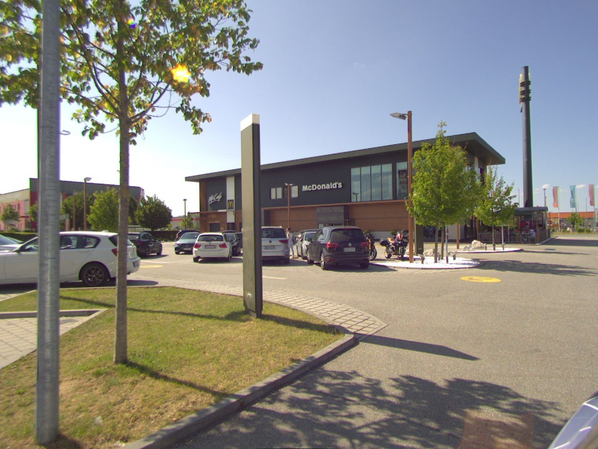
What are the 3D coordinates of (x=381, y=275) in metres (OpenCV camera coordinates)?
(2.53, 1.49, 11.38)

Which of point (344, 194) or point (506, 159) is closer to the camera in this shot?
point (344, 194)

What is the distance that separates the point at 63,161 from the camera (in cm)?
259

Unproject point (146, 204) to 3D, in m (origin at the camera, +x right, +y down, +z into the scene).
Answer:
(-22.57, -2.83, 54.71)

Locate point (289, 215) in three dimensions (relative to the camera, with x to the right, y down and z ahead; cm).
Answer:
(-121, -109, 4621)

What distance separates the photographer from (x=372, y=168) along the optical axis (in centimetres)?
3998

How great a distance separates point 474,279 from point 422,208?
439 cm

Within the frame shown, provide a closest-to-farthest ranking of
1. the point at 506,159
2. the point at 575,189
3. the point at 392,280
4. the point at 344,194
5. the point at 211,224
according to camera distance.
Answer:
the point at 392,280, the point at 344,194, the point at 506,159, the point at 211,224, the point at 575,189

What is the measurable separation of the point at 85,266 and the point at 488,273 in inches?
453

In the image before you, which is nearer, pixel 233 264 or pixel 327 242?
pixel 327 242

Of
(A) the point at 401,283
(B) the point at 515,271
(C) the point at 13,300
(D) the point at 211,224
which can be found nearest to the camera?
(C) the point at 13,300

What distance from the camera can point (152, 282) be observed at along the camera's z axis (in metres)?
10.5

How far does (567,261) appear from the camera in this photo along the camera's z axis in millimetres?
15259

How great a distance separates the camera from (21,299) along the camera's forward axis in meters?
7.55

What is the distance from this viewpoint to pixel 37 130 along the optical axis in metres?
8.02

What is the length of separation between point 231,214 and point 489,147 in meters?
33.2

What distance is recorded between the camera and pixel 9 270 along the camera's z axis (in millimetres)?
9295

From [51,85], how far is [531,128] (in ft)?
170

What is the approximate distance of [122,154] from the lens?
378 centimetres

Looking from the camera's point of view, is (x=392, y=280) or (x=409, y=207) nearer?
(x=392, y=280)

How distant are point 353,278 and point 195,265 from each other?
788 cm

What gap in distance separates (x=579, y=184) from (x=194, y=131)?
9445 cm

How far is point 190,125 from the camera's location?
484 centimetres
